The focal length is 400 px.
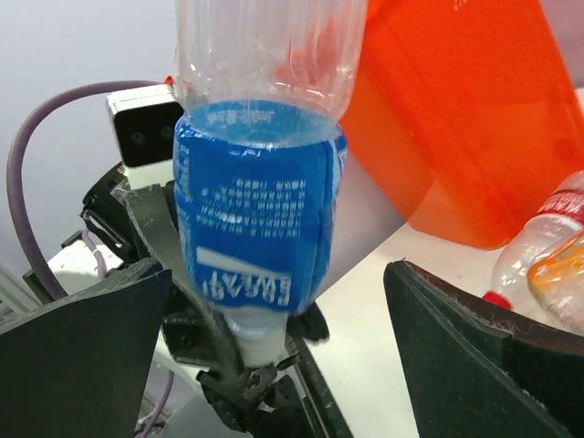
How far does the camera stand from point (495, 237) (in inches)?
21.78

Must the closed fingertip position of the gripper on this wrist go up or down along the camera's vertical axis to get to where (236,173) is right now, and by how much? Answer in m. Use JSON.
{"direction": "up", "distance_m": 0.032}

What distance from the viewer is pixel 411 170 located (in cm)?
55.9

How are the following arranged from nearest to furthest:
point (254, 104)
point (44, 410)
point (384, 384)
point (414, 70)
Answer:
point (44, 410) < point (254, 104) < point (414, 70) < point (384, 384)

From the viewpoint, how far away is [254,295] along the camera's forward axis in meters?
0.143

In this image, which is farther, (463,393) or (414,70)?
(414,70)

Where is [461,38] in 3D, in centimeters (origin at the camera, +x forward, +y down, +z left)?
(46.9, -21.3, -20.0)

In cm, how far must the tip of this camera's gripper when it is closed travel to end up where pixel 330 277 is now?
68.1

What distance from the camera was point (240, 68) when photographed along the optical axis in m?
0.114

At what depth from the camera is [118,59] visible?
63.3 centimetres

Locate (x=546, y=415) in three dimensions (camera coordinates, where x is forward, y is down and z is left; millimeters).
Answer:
(62, 31, -40)

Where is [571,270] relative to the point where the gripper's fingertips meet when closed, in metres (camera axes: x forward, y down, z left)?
(0.222, 0.030, -0.267)

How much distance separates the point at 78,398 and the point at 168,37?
0.672 m

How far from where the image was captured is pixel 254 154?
4.63 inches

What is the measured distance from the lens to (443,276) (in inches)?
23.18

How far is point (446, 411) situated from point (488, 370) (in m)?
0.026

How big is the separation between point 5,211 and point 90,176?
0.493 ft

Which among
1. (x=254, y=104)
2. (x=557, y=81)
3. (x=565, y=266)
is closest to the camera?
(x=254, y=104)

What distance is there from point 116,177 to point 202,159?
197 mm

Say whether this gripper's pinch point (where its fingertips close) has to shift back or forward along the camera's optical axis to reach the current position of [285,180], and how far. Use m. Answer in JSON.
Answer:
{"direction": "back", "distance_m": 0.027}

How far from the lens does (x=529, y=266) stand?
17.38 inches

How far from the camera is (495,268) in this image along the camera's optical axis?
470 millimetres

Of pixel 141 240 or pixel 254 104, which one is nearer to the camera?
pixel 254 104

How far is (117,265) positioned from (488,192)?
462 mm

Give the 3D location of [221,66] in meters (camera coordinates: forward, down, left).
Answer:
(0.115, -0.045, 0.021)

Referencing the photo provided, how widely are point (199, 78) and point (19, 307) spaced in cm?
73.0

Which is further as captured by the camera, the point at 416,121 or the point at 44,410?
the point at 416,121
